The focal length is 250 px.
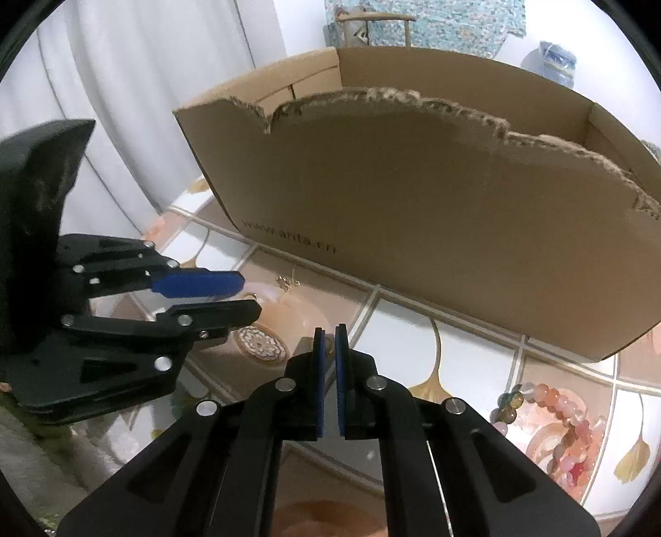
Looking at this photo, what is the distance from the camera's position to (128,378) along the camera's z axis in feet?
0.218

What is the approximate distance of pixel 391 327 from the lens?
13.5 centimetres

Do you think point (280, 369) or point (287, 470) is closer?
point (287, 470)

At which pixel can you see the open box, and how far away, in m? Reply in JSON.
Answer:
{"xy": [434, 206], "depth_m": 0.084}

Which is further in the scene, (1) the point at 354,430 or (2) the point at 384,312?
(2) the point at 384,312

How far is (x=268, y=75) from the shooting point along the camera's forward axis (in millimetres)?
152

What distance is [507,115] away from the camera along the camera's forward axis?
176 mm

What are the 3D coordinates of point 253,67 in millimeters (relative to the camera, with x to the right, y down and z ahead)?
(-475, -1308, 1175)

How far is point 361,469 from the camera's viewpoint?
0.094m

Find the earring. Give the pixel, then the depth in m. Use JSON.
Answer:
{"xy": [288, 283], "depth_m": 0.163}

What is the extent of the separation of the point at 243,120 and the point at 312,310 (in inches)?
4.30

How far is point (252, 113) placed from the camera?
0.277ft

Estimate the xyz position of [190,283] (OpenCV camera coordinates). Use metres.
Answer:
(-0.082, 0.007, 0.136)

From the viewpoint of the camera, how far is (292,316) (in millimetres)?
149

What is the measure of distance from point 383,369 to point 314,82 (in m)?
0.256

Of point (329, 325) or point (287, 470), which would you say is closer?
point (287, 470)

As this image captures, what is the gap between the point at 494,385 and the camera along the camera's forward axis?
104 mm

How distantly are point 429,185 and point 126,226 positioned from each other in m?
1.286

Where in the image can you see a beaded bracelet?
[554,430]

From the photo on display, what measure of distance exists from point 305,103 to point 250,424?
103 mm
